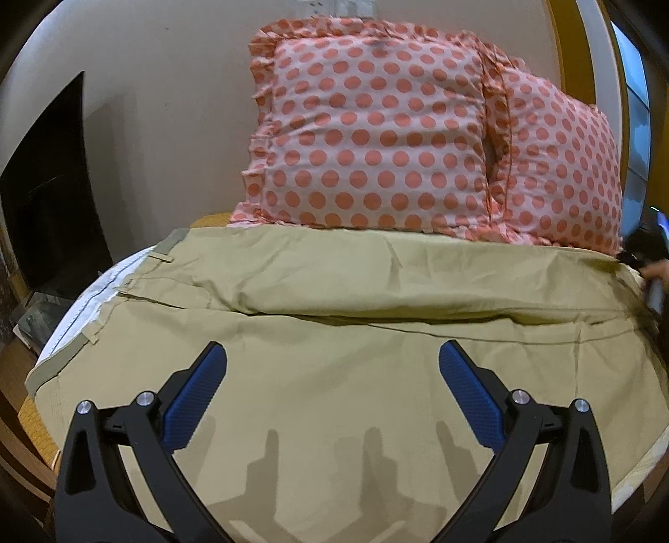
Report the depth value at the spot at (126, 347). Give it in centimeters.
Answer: 19.1 cm or so.
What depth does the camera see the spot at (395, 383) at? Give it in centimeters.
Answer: About 17.3 cm.
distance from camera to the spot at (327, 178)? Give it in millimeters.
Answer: I'd estimate 393 mm.
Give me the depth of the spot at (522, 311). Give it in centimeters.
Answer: The camera is 20.8 cm from the spot at (522, 311).
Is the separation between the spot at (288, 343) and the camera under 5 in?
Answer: No
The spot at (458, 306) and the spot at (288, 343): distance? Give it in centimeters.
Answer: Estimated: 15.6 cm.
